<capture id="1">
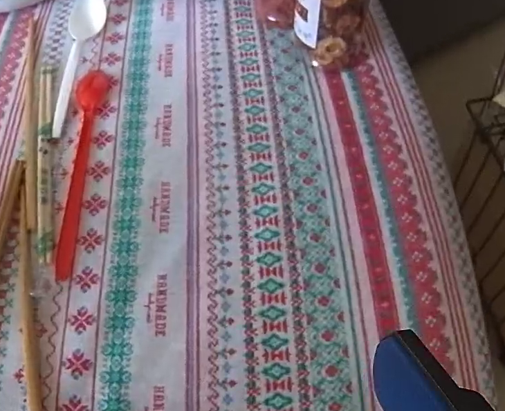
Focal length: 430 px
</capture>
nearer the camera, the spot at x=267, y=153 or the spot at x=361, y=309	the spot at x=361, y=309
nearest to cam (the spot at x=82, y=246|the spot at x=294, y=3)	the spot at x=82, y=246
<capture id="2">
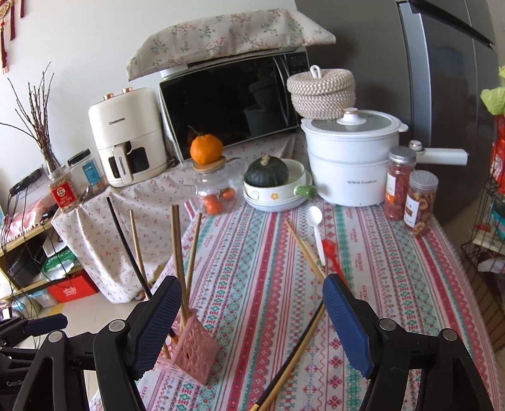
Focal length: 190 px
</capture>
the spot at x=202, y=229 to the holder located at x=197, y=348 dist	34.1 cm
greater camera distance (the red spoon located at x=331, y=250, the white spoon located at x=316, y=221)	the white spoon
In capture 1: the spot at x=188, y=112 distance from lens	38.9 cm
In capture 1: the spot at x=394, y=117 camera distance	39.2 cm
